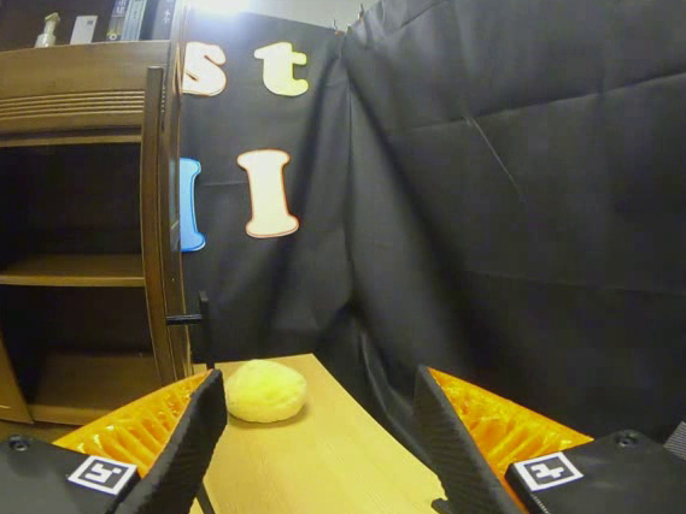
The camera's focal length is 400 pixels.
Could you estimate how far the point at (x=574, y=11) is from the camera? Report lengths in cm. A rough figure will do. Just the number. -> 43
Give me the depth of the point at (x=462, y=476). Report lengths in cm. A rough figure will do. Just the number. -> 9
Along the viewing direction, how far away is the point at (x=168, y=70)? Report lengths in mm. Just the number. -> 439
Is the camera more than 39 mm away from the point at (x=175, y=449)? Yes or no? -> yes
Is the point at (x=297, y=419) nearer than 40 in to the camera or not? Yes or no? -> yes
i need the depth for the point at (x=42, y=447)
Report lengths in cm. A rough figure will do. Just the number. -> 7
